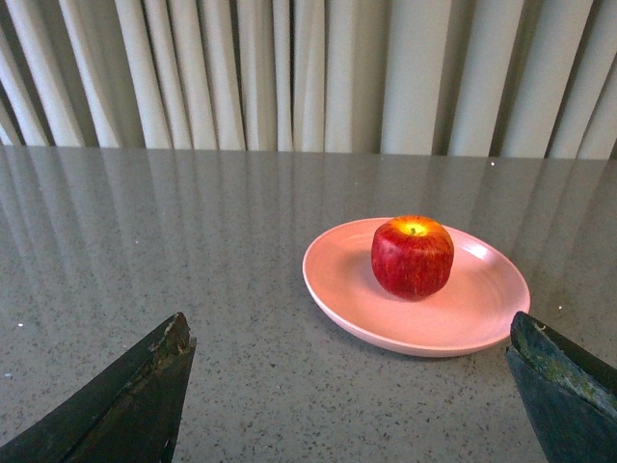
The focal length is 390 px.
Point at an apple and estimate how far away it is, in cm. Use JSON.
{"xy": [412, 255], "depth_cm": 31.0}
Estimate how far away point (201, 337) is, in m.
0.306
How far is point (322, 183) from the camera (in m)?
0.598
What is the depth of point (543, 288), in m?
0.373
